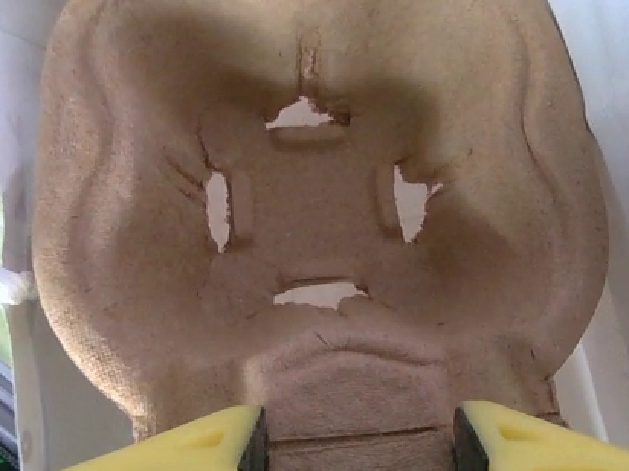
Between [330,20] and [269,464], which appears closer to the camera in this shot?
[269,464]

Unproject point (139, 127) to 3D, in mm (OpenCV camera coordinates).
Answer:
(-30, -19, 105)

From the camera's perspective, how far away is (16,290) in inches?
4.20

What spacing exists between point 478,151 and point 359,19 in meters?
0.033

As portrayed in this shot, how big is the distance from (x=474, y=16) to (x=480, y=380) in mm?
62

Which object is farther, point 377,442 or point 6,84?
point 6,84

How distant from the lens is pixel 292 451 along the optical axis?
0.090 meters

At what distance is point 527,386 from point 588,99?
51 mm

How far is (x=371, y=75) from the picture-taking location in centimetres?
11.6

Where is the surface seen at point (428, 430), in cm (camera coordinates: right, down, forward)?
(1.7, 2.9, 9.0)

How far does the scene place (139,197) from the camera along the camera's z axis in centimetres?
10.2

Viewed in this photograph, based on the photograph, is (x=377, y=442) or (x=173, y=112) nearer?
(x=377, y=442)

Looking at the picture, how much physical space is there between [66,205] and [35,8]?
0.050 metres

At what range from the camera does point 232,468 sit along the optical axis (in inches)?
2.89

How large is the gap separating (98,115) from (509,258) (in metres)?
0.074

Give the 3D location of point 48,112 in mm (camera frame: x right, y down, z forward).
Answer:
(-45, -21, 101)

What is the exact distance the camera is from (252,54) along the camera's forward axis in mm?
116

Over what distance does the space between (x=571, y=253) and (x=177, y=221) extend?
6.9cm

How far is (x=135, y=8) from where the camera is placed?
10.4 centimetres

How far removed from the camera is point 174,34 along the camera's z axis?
11.0cm

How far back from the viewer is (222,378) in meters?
0.096
